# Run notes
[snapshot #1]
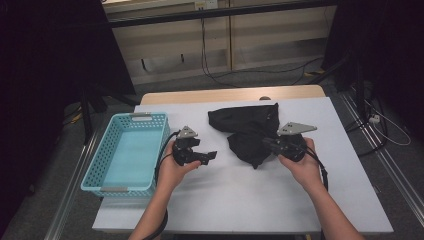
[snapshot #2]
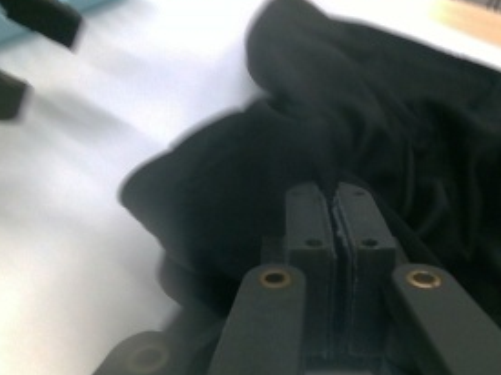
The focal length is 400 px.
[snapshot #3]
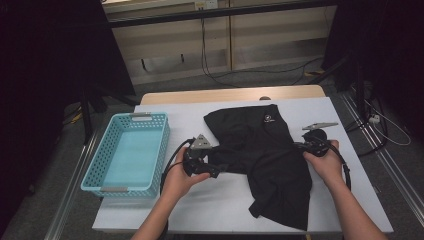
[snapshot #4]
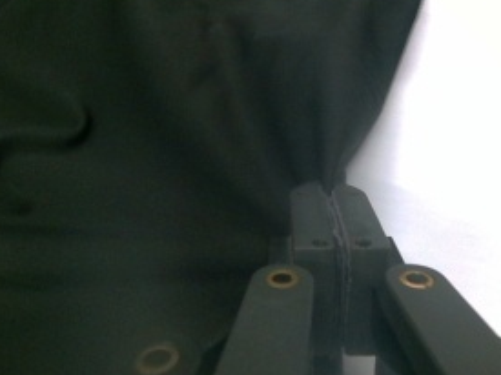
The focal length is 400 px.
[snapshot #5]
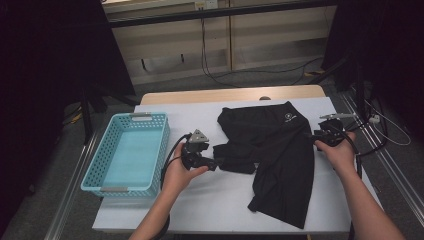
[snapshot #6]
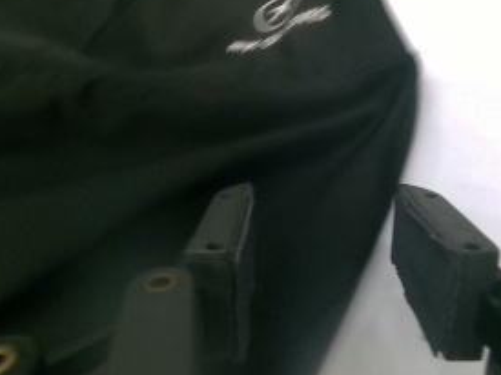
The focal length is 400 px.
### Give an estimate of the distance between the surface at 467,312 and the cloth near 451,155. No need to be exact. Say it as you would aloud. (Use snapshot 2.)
One hundred sixty-three millimetres

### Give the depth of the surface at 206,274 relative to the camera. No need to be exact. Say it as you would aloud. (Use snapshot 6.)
Seventy-one millimetres

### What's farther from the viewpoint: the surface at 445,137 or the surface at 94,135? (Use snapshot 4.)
The surface at 94,135

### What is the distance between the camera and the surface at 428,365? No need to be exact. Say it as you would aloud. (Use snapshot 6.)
One hundred eleven millimetres

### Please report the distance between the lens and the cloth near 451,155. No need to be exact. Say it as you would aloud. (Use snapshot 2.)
One hundred ninety-nine millimetres

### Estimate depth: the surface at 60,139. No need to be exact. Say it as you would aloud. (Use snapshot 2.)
Two hundred sixty-two millimetres

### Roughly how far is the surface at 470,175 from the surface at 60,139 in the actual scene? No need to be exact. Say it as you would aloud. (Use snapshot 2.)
Two hundred forty millimetres

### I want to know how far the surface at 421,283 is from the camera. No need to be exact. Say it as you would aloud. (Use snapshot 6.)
Eighty millimetres

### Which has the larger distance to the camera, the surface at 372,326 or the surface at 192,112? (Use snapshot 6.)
The surface at 192,112

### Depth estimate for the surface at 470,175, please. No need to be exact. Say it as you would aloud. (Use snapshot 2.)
One hundred eighty-three millimetres

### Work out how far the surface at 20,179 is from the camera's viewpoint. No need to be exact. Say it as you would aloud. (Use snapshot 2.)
Two hundred forty-two millimetres

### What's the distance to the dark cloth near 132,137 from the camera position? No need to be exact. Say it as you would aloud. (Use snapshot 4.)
One hundred sixty-eight millimetres

